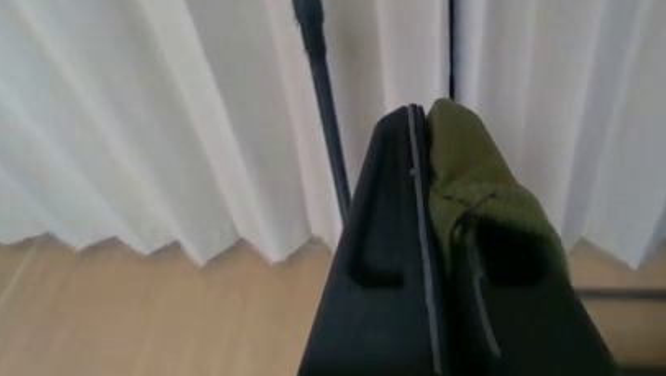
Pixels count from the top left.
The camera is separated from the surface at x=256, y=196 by 113.3 cm.
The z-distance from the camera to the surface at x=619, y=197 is 104.5 cm.
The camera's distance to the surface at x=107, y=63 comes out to 91.4 cm.
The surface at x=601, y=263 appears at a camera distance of 121.0 cm.
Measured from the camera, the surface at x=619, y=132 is 92.9 cm away.
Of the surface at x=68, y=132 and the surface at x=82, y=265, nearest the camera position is the surface at x=68, y=132.
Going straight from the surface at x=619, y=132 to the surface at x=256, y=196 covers 71.9 cm.
